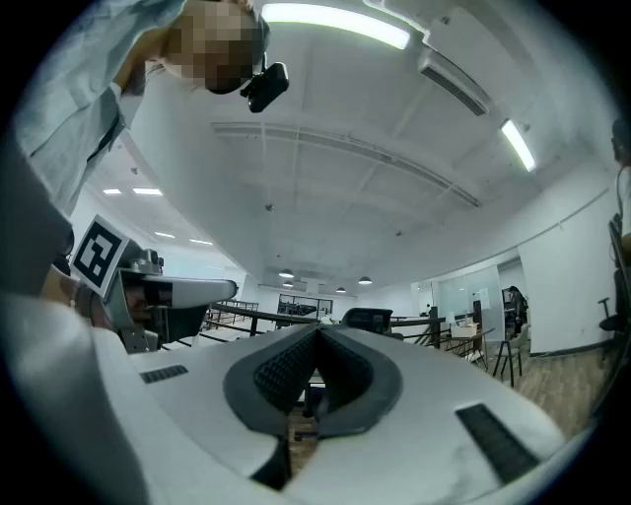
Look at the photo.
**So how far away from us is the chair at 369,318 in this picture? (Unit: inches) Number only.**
31.1

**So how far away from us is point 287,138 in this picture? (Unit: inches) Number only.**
76.8

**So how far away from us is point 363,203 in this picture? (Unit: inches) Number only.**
135.0

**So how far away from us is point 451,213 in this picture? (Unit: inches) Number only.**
120.5

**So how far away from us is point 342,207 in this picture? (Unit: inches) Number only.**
143.7

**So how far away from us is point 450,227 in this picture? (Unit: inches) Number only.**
121.7

